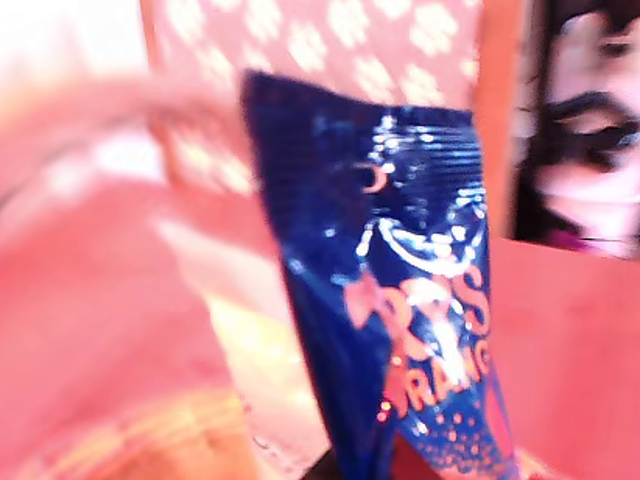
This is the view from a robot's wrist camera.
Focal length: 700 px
Input: Can you tell how far the spot at pixel (175,430) is from the camera (inches)? Leave out the unit.
Output: 10.1
Input: Where along the depth axis is the spot at pixel (0,89), counting from the camera (inches)? Leave out the unit.
Output: 22.8
Input: distance camera the spot at pixel (606,391)
Answer in inches. Leave out the unit.
Output: 15.2
Input: the camera and the spot at pixel (511,285) more than 27 inches apart?
Output: No
Input: i need the depth for the spot at pixel (131,19)
Answer in inches. Leave out the unit.
Output: 27.0
Input: camera to the spot at pixel (575,370) distance pls
Answer in inches. Leave out the unit.
Output: 15.9
Input: For the log: distance between the spot at pixel (606,391) and the spot at pixel (575,370) (inches)? Leave out the unit.
Output: 0.9
